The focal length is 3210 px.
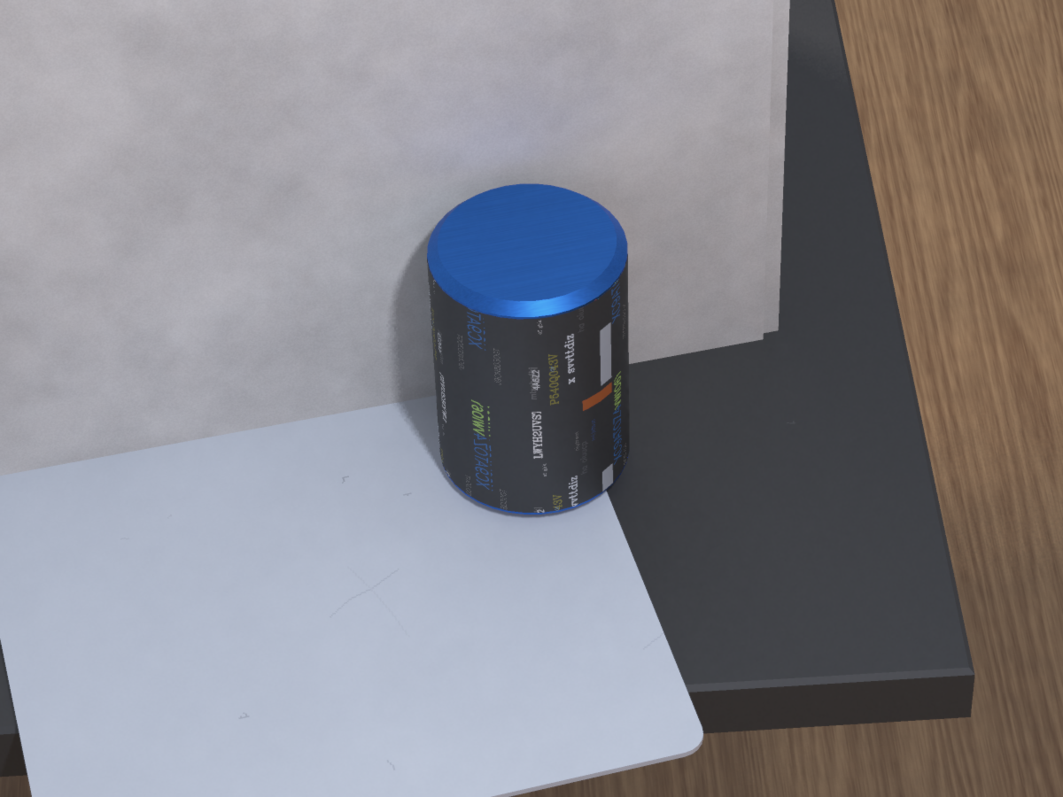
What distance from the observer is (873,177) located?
8.838 ft

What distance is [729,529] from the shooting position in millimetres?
1228

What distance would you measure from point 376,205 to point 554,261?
79mm

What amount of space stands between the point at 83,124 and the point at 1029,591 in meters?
1.331

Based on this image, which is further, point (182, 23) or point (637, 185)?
point (637, 185)

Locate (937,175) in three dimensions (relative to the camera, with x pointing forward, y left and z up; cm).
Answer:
(269.3, -34.0, 18.7)

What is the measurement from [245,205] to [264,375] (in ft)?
0.286

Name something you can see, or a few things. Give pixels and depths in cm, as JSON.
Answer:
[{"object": "can", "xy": [531, 347], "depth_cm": 116.7}]

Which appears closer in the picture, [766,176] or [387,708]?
[387,708]

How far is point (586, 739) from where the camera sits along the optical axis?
115.1cm

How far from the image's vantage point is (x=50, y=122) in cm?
114.7

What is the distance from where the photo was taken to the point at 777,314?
1.302m

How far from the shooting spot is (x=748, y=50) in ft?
3.937

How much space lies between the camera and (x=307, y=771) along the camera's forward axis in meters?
1.144

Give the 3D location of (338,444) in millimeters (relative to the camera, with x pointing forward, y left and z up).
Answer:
(1263, 76, -18)

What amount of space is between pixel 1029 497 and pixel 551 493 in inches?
49.39

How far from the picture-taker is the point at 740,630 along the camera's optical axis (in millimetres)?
1190
